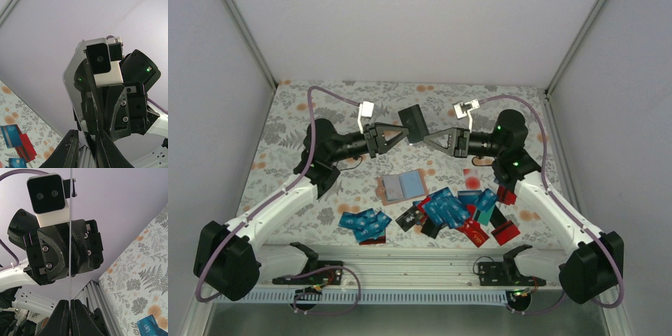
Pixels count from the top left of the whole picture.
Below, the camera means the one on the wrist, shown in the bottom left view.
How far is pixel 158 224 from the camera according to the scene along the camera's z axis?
2.190 ft

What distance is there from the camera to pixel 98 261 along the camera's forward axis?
0.206m

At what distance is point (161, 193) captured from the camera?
718 millimetres

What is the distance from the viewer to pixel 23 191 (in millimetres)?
614

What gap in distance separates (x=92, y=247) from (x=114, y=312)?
43.6cm

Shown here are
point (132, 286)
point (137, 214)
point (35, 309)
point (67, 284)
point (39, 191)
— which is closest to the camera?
point (39, 191)

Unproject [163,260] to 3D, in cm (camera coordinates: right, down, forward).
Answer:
(26.7, 2.9, 53.5)

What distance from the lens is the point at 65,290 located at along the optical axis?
833 millimetres

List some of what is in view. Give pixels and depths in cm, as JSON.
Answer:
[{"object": "blue card marked VIP", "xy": [149, 327], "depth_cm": 43.0}]

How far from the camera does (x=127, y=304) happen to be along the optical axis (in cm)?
54.5

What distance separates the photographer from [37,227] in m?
0.258

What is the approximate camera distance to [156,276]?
0.518 meters

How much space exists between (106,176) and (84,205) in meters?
0.150

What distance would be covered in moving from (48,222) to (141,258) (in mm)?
521

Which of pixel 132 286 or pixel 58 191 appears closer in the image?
pixel 58 191

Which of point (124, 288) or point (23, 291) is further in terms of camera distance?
point (124, 288)

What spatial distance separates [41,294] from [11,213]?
17.81 inches

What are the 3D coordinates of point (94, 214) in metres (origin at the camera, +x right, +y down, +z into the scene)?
(0.045, -0.172, 0.704)
